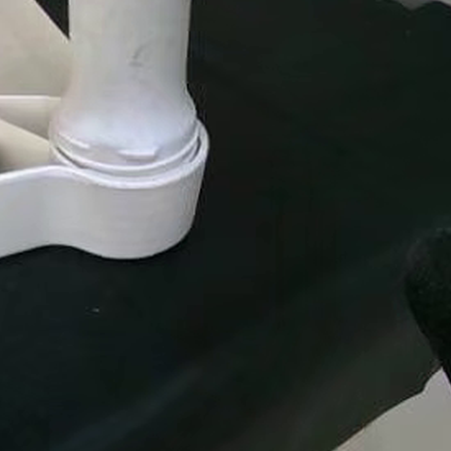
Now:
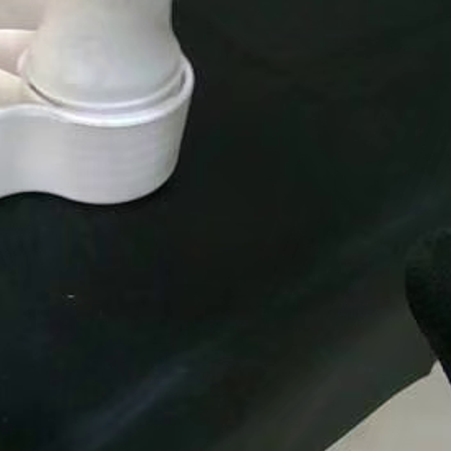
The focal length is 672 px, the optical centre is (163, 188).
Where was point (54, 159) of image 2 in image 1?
[78, 215]
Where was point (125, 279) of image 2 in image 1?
[143, 326]
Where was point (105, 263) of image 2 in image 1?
[125, 311]
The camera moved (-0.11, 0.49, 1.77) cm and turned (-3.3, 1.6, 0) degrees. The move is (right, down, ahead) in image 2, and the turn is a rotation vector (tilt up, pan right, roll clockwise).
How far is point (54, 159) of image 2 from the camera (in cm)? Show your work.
Match in image 1: (78, 215)
Lens distortion: small
With the camera's turn undone = (78, 215) rotated by (3.3, -1.6, 0) degrees = (59, 176)
Parallax in y = 176 - 159 = 17 px
Pixels from centre = 176 - 188 = -12 px
Depth = (focal length * move down - pixels from centre * move ahead) / parallax = (672 * 0.49 - (-12) * 1.77) / 17 = (329.28 - (-21.24)) / 17 = 350.52 / 17 = 20.6 cm
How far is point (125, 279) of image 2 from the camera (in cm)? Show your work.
Match in image 1: (143, 326)
Lens distortion: small
With the camera's turn undone = (143, 326) rotated by (3.3, -1.6, 0) degrees = (124, 286)
Parallax in y = 286 - 279 = 7 px, too small to triangulate
Estimated depth ≈ 20.5 cm
